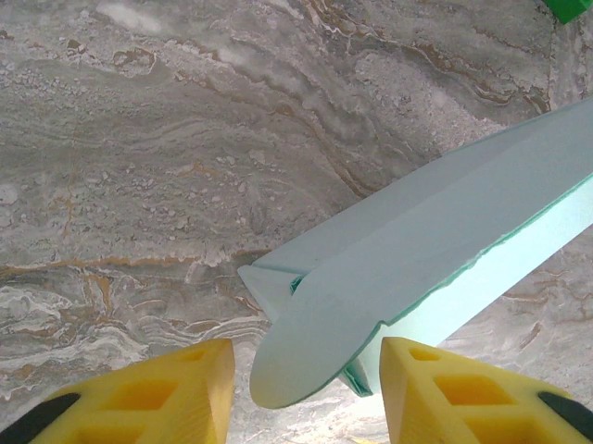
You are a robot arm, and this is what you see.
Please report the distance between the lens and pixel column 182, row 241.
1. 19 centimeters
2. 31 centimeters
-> 1. 19 centimeters
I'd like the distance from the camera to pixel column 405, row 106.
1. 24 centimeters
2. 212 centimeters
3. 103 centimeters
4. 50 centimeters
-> 1. 24 centimeters
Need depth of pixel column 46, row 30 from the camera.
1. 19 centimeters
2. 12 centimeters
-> 1. 19 centimeters
